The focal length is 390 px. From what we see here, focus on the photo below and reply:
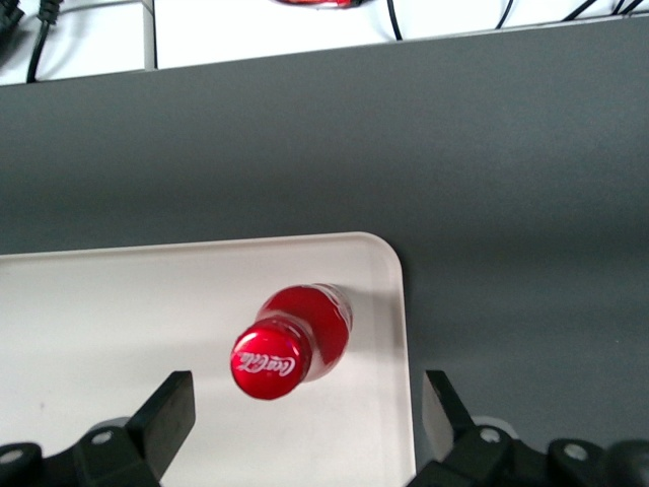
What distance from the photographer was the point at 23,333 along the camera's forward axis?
0.333 meters

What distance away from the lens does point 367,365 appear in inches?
12.24

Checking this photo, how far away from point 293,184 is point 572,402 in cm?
28.1

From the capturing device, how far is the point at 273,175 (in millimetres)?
332

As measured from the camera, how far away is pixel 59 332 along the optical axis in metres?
0.331

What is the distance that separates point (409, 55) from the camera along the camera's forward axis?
33.5cm

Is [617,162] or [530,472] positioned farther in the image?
[617,162]

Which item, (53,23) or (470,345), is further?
(53,23)

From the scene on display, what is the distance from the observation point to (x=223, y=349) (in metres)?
0.320

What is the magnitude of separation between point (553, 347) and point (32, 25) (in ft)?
1.774

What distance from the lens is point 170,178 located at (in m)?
0.337

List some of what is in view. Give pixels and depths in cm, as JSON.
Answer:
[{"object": "pale beige tray", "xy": [121, 315], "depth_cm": 32.9}, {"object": "coke bottle", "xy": [291, 340], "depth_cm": 14.3}]

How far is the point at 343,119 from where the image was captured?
1.094 ft

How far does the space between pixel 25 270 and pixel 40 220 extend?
45 mm

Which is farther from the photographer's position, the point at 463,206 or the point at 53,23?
the point at 53,23

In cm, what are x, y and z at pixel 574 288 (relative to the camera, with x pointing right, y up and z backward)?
(19.6, -3.6, -30.9)

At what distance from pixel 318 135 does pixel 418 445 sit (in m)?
0.265

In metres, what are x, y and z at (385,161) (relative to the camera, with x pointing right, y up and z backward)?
(0.047, 0.069, -0.328)
